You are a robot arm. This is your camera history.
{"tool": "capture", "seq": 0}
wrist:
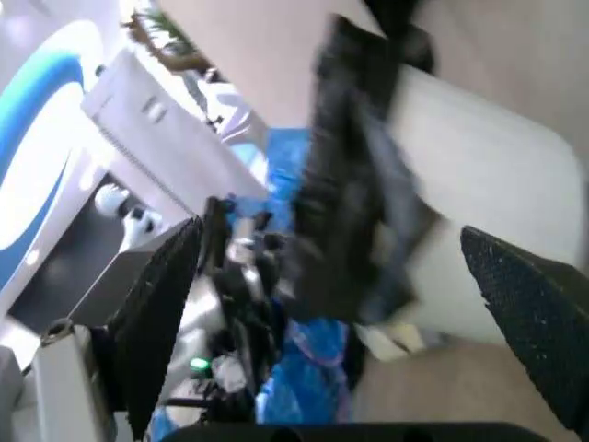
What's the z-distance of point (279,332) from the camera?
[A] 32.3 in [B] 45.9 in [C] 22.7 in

A

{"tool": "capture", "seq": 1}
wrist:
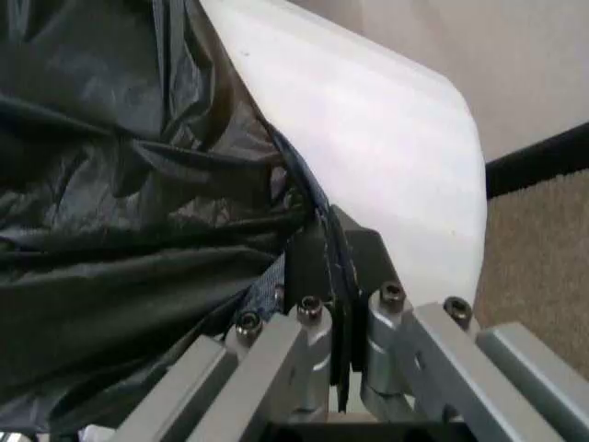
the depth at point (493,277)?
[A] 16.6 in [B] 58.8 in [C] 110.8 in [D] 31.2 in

A

